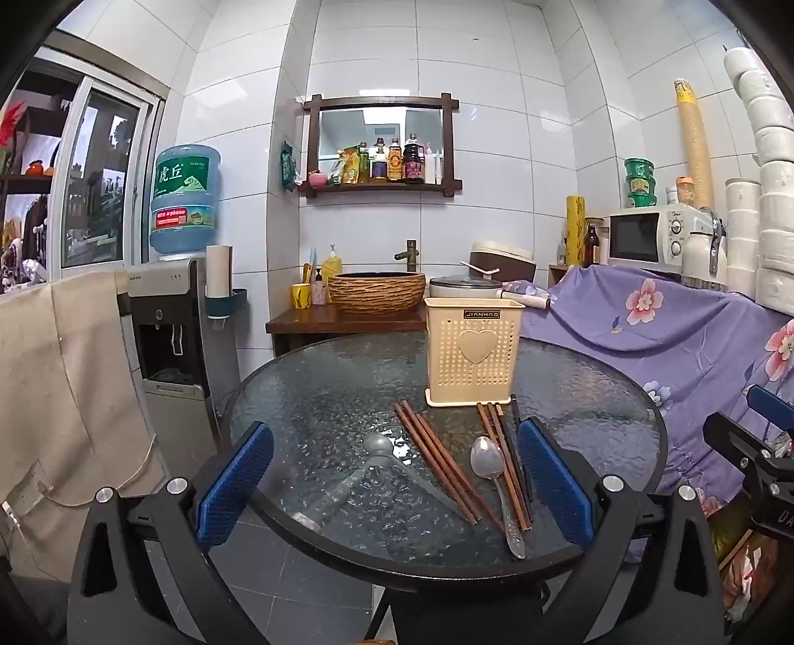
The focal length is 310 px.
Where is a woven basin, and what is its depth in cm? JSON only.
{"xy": [376, 294], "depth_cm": 104.3}
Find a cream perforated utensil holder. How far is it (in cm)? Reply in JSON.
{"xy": [472, 334], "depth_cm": 41.7}
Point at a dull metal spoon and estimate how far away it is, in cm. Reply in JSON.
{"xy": [486, 458], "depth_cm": 29.8}
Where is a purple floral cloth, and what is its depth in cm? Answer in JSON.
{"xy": [638, 328], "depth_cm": 73.3}
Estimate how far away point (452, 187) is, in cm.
130.6
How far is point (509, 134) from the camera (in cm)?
127.4
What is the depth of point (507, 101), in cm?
121.9
